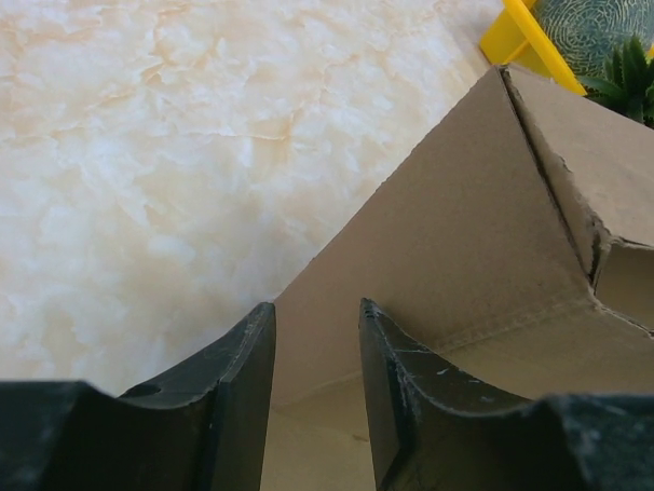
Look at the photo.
Input: Measuring x from the photo's centre, increasing to the left, is the cardboard at (504, 245)'s horizontal error negative or positive?
Output: negative
Input: Looking at this photo directly, which side of the picture is the yellow tray at (516, 40) on, right or left?
Output: right
